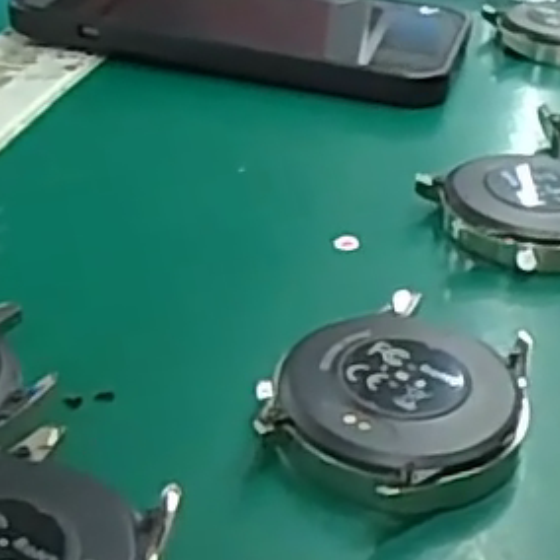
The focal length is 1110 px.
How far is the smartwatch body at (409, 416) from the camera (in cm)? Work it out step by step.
Endpoints: (255, 402), (530, 402)
True size ~ 5.0 cm
Size in pixels = 530 - 255 = 275 px
Distance = focal length * true size / size in pixels = 1110 * 5.0 / 275 = 20.2 cm
